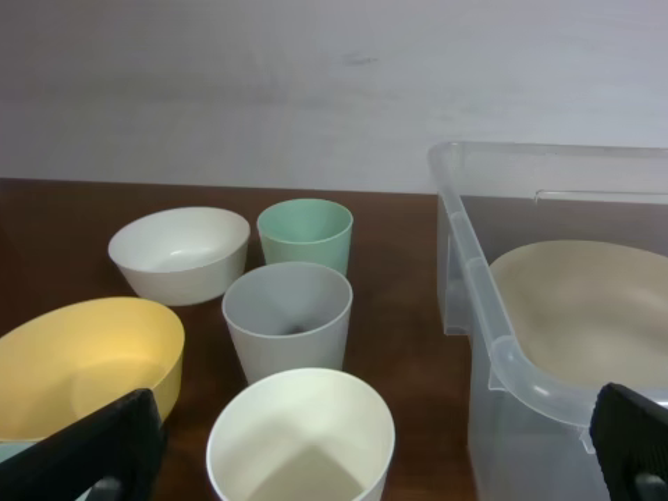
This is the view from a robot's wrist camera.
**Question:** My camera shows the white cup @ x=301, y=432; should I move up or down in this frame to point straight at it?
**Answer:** down

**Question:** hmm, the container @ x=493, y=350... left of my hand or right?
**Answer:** right

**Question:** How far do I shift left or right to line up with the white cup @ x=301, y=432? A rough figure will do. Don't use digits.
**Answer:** left: four centimetres

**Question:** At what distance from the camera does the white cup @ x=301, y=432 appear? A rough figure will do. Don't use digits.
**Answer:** twenty-three centimetres

